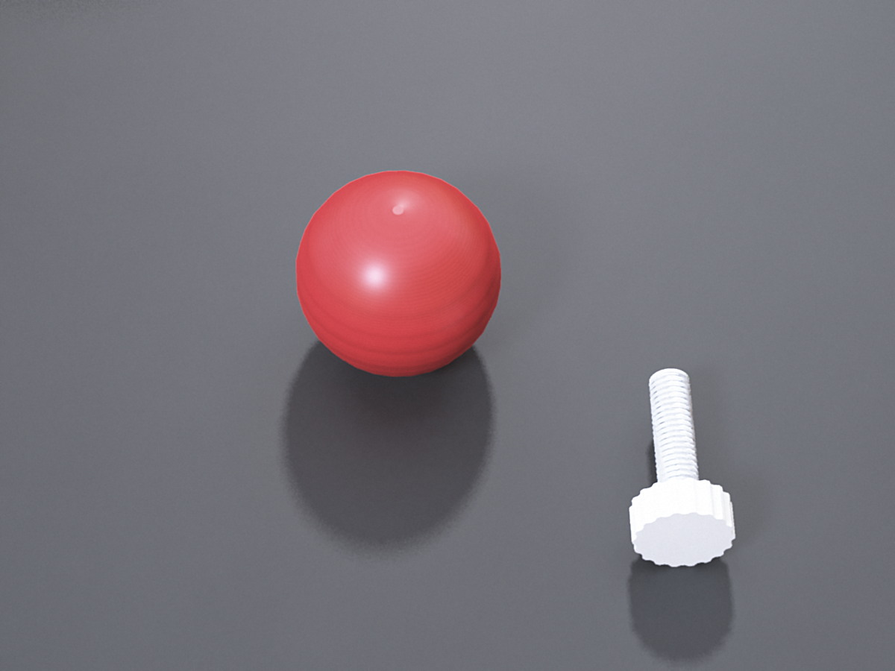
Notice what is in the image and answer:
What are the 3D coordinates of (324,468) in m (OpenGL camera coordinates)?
(-0.024, -0.026, -0.657)

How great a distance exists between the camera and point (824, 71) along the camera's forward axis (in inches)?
28.21

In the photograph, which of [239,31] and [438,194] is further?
[239,31]

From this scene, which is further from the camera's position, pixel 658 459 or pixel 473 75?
pixel 473 75

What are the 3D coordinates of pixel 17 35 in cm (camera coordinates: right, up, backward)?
(-9.1, 6.3, -72.1)

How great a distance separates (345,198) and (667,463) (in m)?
0.08

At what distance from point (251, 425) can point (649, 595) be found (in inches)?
3.35

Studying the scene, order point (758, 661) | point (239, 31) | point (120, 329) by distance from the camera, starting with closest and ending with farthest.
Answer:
point (758, 661), point (120, 329), point (239, 31)

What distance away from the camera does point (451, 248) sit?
643mm

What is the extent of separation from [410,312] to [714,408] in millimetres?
67

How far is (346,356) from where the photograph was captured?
0.65 metres

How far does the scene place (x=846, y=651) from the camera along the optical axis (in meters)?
0.63

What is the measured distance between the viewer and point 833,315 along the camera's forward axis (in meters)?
0.68

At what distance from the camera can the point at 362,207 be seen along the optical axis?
646mm

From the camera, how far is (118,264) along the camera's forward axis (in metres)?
0.69

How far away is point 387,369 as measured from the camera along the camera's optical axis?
2.142ft

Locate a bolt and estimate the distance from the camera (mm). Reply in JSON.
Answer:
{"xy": [678, 497], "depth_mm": 631}
